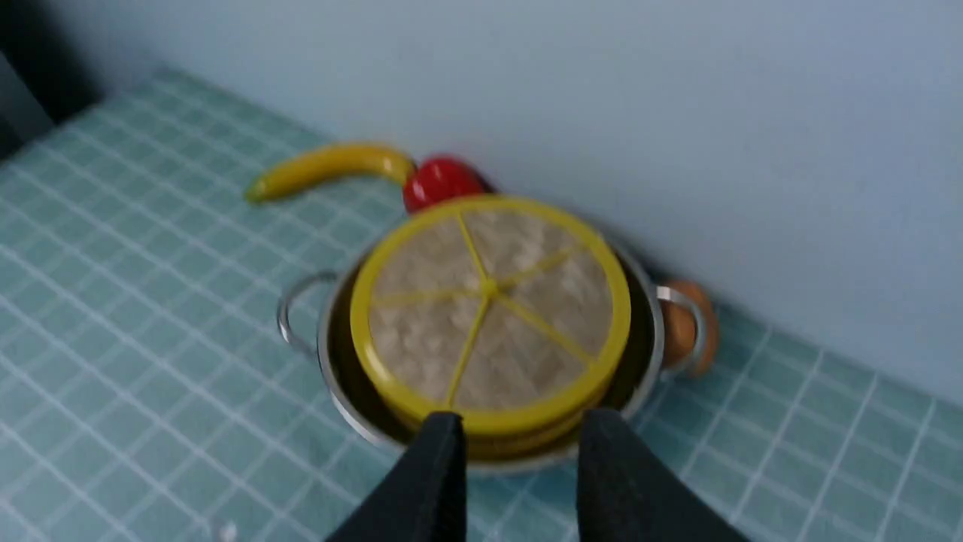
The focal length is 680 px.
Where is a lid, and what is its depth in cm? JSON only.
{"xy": [493, 311], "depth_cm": 50.4}
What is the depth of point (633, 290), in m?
0.544
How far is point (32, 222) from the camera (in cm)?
67.9
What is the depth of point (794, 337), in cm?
59.5
